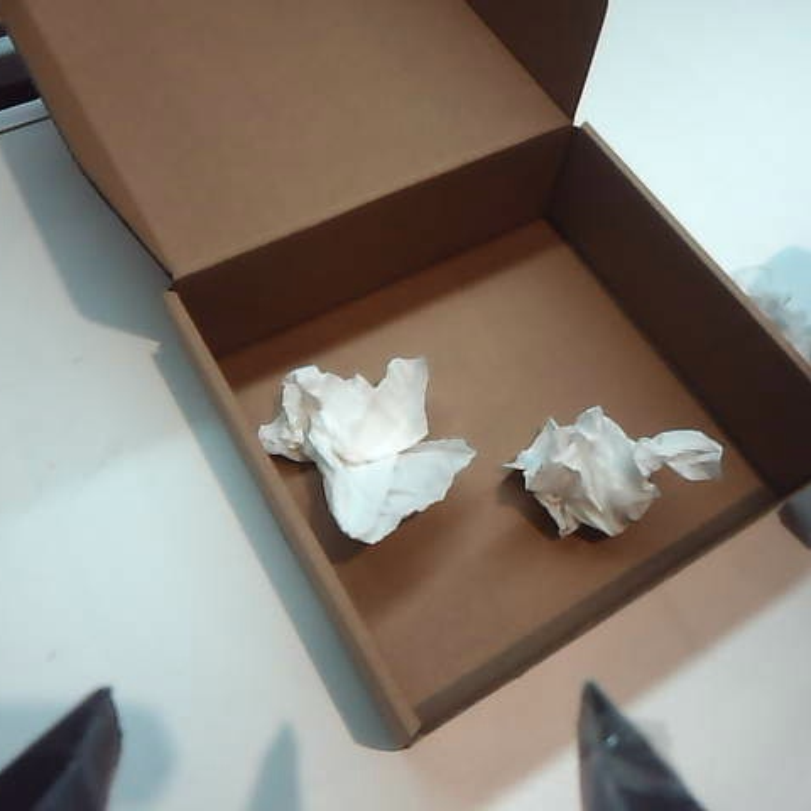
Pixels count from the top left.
gripper pushed 60 centimetres where it points... still short of the box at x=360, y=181? Answer yes or no.

No.

